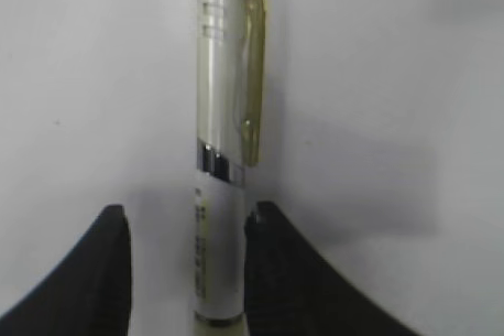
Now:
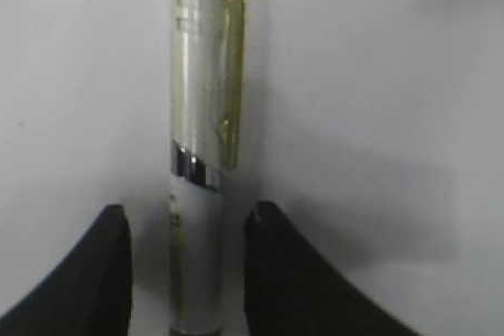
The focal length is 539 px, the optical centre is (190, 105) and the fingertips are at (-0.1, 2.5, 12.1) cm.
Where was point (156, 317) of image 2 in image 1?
[184, 303]
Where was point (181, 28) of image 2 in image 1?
[206, 34]
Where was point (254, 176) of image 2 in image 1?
[274, 174]
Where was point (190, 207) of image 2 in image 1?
[215, 201]
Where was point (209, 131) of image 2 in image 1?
[232, 130]
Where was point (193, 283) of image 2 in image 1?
[217, 271]
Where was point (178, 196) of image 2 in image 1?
[204, 190]
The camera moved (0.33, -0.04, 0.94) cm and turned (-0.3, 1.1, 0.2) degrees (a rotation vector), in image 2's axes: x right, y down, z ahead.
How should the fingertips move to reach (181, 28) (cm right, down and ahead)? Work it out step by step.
In image 1: (206, 34)
Lens distortion: small
Without the rotation = (206, 34) rotated by (0.3, -1.1, -0.2) degrees = (195, 31)
Shift in x = 195 - 181 = 14 px
Pixels from centre = 195 - 190 = 5 px
Depth = (focal length * move right - pixels from centre * move ahead) / shift = (539 * 0.33 - 5 * 0.94) / 14 = (177.87 - 4.7) / 14 = 173.17 / 14 = 12.4 cm
Right of the camera = (x - centre x) * depth / focal length = (181 - 190) * 12.4 / 539 = -0.2 cm
Down from the camera = (y - centre y) * depth / focal length = (28 - 105) * 12.4 / 539 = -1.8 cm
From the fingertips = (right, down, depth) - fingertips = (-0.2, -1.8, 12.4) - (-0.1, 2.5, 12.1) = (-0.1, -4.3, 0.3) cm
Between the fingers? no
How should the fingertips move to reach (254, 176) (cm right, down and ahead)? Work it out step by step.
In image 1: (274, 174)
Lens distortion: small, but the point shifts too little to triangulate reliably
Depth by eye: about 12.3 cm
Right of the camera = (x - centre x) * depth / focal length = (254 - 190) * 12.3 / 539 = 1.5 cm
Down from the camera = (y - centre y) * depth / focal length = (176 - 105) * 12.3 / 539 = 1.6 cm
From the fingertips = (right, down, depth) - fingertips = (1.5, 1.6, 12.3) - (-0.1, 2.5, 12.1) = (1.6, -0.9, 0.2) cm
Between the fingers? maybe
